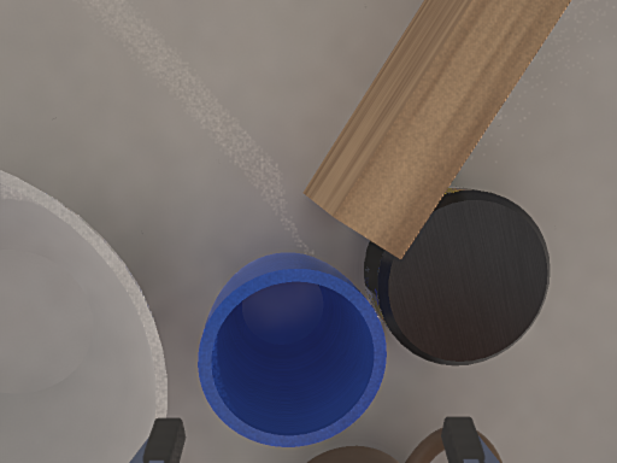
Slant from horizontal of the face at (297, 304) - 0°
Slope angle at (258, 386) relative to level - 83°
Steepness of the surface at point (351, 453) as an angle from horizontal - 77°
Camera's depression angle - 78°
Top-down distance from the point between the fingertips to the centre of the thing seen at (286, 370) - 0.008 m
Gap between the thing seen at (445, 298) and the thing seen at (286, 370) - 0.011 m
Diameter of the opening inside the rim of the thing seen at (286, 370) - 0.061 m
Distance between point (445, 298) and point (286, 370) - 0.082 m
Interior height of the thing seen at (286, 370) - 0.063 m
